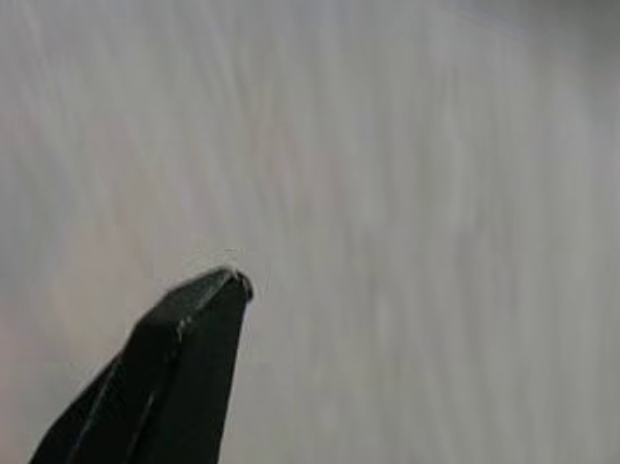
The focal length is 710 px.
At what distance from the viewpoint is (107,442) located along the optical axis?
0.072 meters

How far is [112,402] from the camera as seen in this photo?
7.6 centimetres

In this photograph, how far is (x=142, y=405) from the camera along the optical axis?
75 mm

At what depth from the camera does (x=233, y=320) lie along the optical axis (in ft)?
0.348

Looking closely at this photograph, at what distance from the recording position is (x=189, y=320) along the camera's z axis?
86 millimetres

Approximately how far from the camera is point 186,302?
9.4 cm

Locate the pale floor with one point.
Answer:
(369,65)

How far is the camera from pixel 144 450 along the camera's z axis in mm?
71

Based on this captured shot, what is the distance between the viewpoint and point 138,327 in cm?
8.6
